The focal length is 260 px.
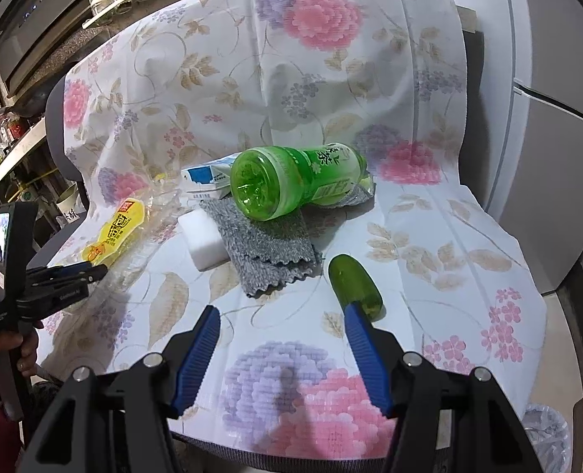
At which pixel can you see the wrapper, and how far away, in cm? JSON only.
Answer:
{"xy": [119, 225], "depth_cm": 29.5}

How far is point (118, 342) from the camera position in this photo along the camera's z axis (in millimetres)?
194

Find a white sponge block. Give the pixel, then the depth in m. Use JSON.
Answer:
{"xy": [207, 237], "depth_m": 0.246}

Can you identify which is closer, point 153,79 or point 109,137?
point 153,79

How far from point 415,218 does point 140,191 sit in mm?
462

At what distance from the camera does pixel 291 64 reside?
298 millimetres

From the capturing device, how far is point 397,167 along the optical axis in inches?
14.19

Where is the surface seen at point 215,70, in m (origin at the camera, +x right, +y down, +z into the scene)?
(-0.107, -0.243, 0.305)

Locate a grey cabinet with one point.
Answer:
(566, 91)

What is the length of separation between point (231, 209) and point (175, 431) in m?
0.214

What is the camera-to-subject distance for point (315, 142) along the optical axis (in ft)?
1.215

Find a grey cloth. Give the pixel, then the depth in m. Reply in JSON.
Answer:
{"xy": [269, 242], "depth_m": 0.237}

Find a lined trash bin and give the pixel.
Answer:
(545,429)

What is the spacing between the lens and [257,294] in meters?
0.225

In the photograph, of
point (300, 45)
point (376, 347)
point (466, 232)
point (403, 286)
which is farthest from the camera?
point (300, 45)

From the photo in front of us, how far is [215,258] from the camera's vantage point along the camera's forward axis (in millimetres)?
251

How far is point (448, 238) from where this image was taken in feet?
0.767

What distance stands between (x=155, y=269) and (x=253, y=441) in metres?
0.209

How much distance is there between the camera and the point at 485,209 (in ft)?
1.416

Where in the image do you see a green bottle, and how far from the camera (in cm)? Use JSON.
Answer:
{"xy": [295, 183], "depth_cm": 21.7}

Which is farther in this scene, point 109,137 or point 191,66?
point 109,137

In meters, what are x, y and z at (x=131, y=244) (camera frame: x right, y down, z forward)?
(-0.218, 0.008, 0.303)

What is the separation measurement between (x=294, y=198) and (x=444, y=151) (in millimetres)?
281
